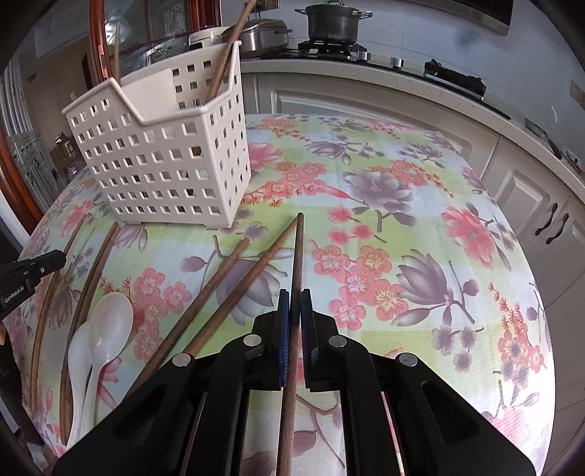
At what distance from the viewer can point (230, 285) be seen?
0.159m

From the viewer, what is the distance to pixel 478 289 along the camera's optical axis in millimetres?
147

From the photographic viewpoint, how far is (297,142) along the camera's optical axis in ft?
0.989

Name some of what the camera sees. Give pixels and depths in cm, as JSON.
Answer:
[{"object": "perforated white utensil basket", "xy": [165, 161], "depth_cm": 13.8}]

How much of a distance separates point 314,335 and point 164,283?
0.134 meters

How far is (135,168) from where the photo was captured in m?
0.143

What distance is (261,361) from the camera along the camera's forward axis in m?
0.073

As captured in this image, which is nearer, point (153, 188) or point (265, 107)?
point (153, 188)

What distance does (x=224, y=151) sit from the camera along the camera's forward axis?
15.2 centimetres

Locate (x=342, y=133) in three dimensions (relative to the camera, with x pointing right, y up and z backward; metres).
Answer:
(0.077, 0.173, -0.326)

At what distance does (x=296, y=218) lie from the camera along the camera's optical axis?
0.655ft

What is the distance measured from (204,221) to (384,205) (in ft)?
0.564

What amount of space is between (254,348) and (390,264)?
0.132 metres

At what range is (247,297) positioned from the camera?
0.153 meters

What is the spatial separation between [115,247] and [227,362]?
20.4 cm

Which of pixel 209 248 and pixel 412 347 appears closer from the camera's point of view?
pixel 412 347

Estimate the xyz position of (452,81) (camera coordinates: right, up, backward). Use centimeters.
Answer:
(50.4, 51.1, -44.2)

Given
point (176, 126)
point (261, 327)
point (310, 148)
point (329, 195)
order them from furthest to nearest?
point (310, 148) > point (329, 195) > point (176, 126) > point (261, 327)
